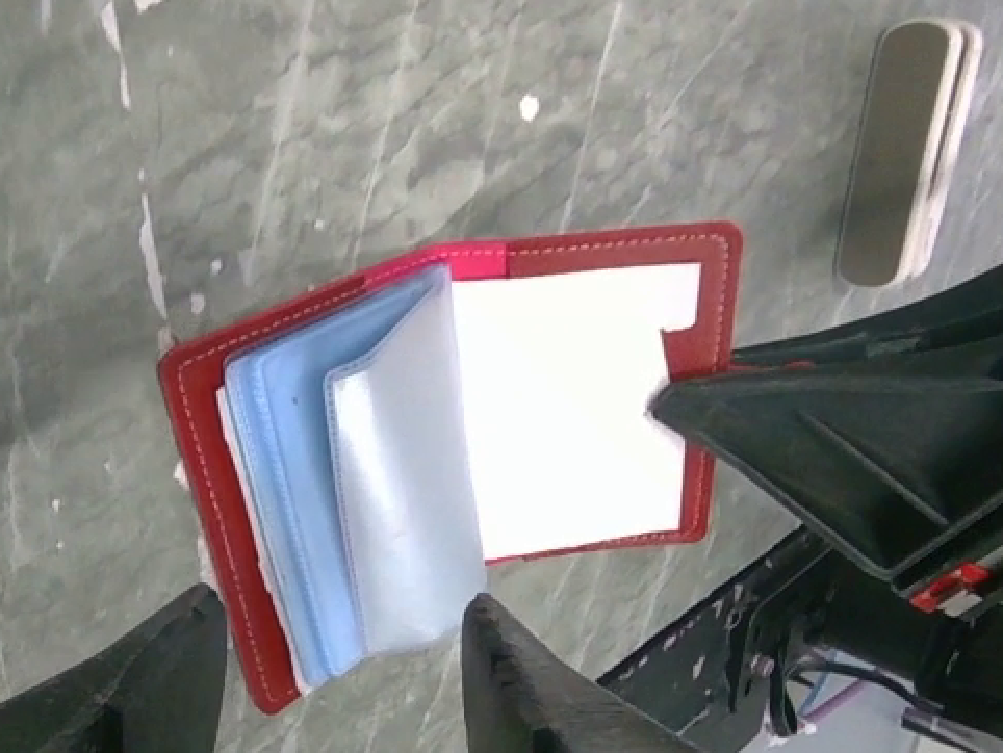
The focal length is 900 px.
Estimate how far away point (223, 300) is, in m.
0.198
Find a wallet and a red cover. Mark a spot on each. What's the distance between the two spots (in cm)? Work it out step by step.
Wallet: pixel (421, 437), depth ≈ 21.7 cm
Red cover: pixel (696, 242), depth ≈ 22.1 cm
Gap in the image plane ≈ 8.4 cm
Depth gap = 22.1 − 21.7 = 0.4 cm
Straight-line distance = √(gap in the image plane² + depth gap²) = √(8.4² + 0.4²) = 8.4 cm
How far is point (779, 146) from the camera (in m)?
0.333
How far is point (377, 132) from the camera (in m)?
0.211
